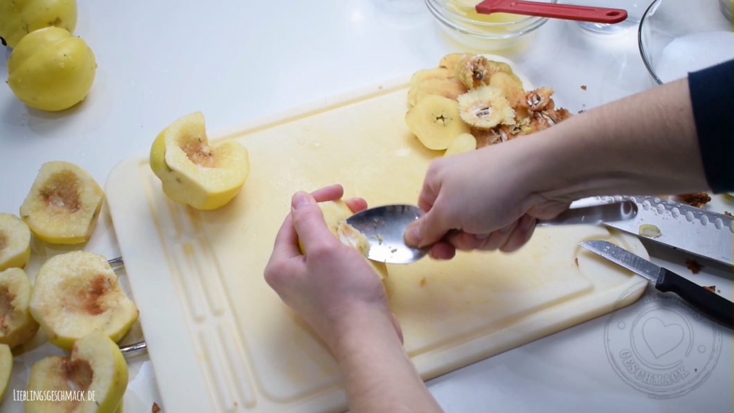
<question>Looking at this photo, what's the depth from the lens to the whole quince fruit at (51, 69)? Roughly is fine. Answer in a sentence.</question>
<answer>I'd estimate 600 millimetres.</answer>
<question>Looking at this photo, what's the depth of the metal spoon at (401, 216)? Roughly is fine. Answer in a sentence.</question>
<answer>I'd estimate 534 millimetres.</answer>
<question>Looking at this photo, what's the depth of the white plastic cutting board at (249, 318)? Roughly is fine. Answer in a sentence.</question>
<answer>I'd estimate 528 millimetres.</answer>
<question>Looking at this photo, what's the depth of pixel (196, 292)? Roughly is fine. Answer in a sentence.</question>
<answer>I'd estimate 539 millimetres.</answer>
